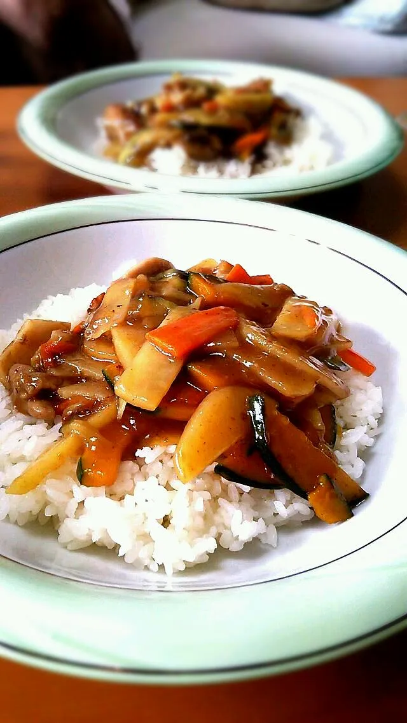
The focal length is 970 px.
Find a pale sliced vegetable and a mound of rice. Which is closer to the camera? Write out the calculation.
Pale sliced vegetable: pixel (292, 358), depth ≈ 37.3 cm
Mound of rice: pixel (234, 168), depth ≈ 63.4 cm
Depths: 37.3 < 63.4
Closer to the camera: pale sliced vegetable
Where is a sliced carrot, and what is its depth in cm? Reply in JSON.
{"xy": [192, 331], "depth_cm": 37.4}
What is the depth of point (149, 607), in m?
0.30
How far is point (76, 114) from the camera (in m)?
0.65
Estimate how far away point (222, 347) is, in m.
0.38
